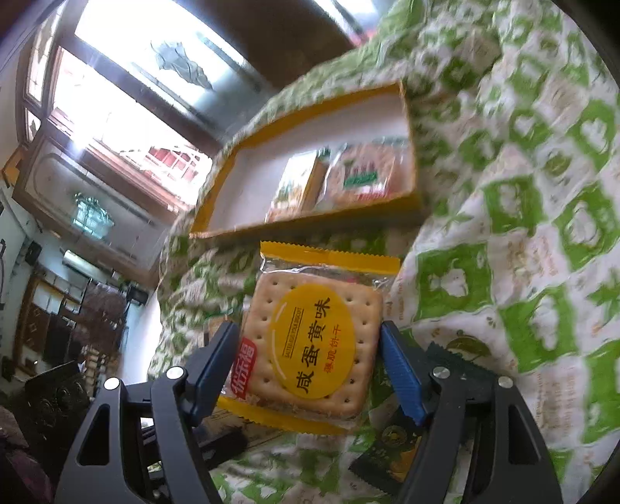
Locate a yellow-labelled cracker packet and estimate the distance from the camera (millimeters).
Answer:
[314,341], 105 millimeters

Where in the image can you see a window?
(126, 100)

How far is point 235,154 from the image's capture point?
1.209 feet

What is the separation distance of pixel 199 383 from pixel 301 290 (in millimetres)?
65

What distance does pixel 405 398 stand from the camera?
0.231 ft

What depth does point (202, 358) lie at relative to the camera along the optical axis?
8.0cm

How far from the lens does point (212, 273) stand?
0.298m

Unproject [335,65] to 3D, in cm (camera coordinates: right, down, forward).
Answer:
(6.3, -45.0, 41.0)

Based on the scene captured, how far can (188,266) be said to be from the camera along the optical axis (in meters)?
0.375

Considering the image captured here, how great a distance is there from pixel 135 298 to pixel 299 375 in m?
2.694

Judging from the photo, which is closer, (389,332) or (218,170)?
(389,332)

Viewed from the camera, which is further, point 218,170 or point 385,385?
point 218,170

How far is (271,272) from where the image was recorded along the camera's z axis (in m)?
0.123

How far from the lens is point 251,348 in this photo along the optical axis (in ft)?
0.346

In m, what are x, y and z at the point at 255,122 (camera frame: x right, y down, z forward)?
(-0.095, -0.247, 0.367)

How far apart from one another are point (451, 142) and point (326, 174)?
0.133m

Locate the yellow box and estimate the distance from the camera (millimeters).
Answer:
(310, 229), 204 millimeters

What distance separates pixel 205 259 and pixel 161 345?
0.627ft

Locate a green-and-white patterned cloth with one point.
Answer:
(523,271)

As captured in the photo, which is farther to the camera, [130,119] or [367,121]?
[130,119]

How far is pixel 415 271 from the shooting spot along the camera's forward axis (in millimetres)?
119
